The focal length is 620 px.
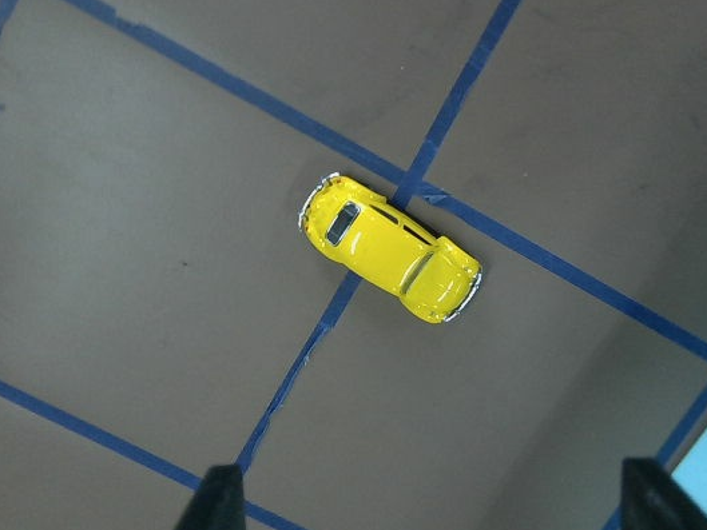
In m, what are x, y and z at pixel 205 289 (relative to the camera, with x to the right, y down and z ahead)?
(-0.091, 0.015, 0.387)

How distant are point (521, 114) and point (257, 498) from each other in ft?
0.982

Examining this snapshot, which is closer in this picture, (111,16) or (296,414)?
(111,16)

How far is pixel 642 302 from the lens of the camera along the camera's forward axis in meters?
0.384

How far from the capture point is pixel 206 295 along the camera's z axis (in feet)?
1.274

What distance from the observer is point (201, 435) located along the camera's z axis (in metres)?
0.410

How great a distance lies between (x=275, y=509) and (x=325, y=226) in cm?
20.0

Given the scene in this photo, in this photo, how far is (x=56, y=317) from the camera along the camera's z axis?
0.393m

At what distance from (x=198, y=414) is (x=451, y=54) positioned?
10.73 inches

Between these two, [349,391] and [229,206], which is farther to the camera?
[349,391]

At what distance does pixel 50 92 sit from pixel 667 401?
1.393 feet

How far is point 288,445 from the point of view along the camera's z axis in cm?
41.1

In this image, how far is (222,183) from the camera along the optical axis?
14.67 inches

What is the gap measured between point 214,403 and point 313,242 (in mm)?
128

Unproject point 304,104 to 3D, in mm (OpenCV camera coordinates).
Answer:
(-29, -93, 361)

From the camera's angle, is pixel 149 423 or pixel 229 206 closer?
pixel 229 206

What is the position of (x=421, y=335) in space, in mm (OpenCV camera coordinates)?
(43, 45, 393)

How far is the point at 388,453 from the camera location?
0.411 meters

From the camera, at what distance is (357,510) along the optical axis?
0.421 metres

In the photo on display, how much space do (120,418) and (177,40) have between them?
0.237 metres

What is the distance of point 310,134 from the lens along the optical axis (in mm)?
365
